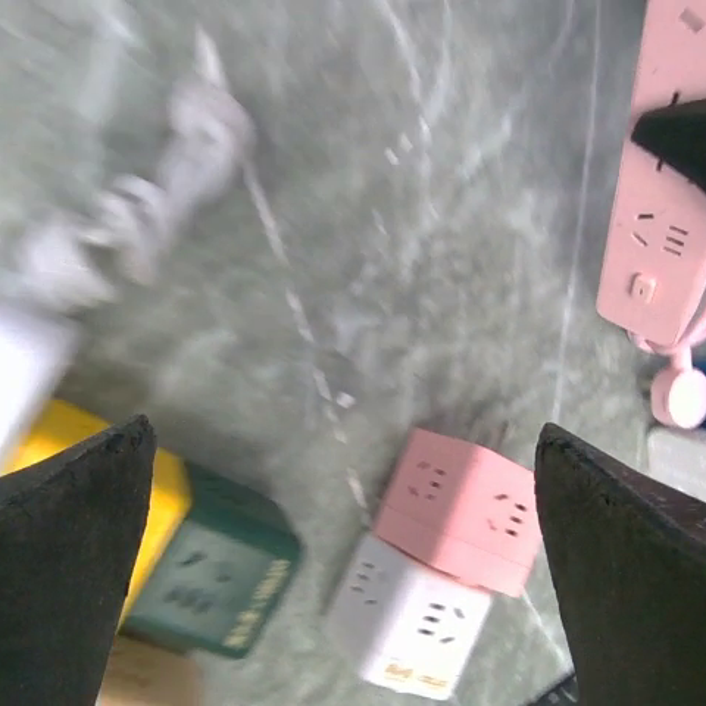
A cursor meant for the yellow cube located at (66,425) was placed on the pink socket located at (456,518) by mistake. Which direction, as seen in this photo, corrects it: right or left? Left
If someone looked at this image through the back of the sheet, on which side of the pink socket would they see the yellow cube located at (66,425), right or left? Right
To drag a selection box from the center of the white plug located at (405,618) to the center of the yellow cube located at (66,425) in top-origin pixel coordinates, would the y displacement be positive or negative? Negative
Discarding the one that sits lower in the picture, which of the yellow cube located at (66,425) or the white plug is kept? The yellow cube
